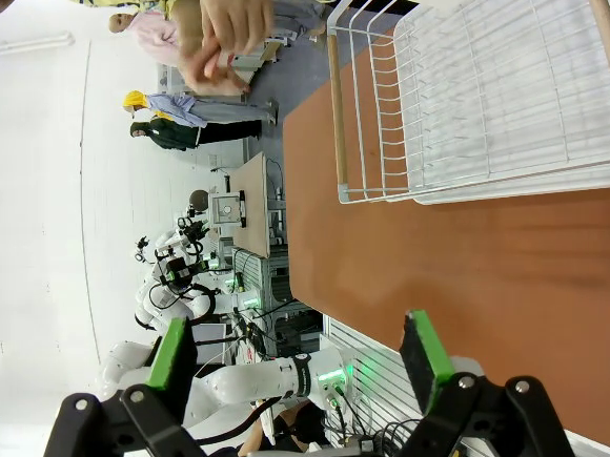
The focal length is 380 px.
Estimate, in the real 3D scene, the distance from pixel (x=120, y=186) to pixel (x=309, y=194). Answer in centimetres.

467.2

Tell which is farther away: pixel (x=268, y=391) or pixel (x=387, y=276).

pixel (x=268, y=391)

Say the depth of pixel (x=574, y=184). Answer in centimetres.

32.4

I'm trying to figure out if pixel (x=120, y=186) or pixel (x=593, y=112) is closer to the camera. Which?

pixel (x=593, y=112)

